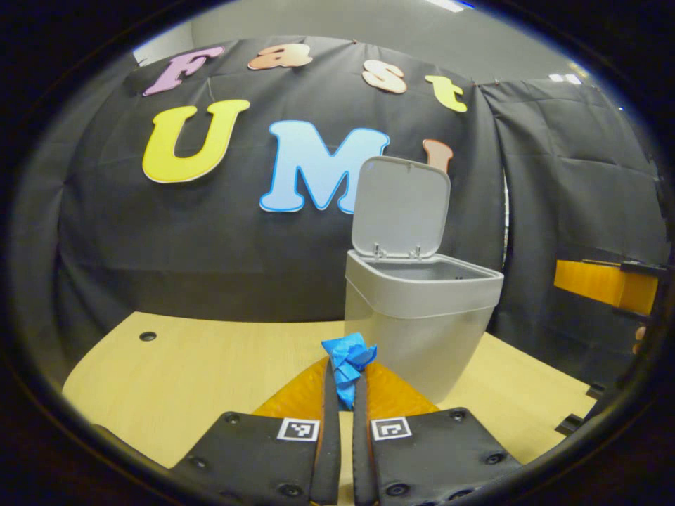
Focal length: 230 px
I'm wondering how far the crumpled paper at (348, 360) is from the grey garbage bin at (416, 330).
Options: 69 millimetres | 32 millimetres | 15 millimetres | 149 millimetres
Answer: 149 millimetres
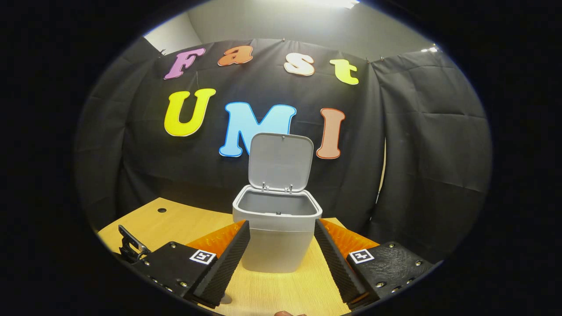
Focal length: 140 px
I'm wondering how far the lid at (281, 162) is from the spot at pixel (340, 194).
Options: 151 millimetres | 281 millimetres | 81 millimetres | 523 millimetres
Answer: 523 millimetres
